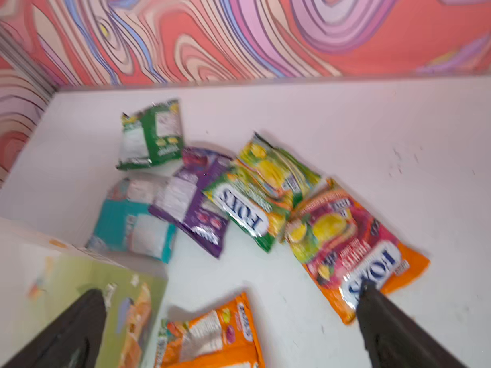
Query: If a sensor reports each object's distance from the lens in meters, which reading would be lower, the orange pouch at column 208, row 350 or the green pouch at column 152, row 134?
a. the green pouch
b. the orange pouch
Result: b
Query: Suppose a person claims the orange pouch at column 208, row 350 is farther from the lens than the green pouch at column 152, row 134. Is that person wrong or right?
a. right
b. wrong
Result: b
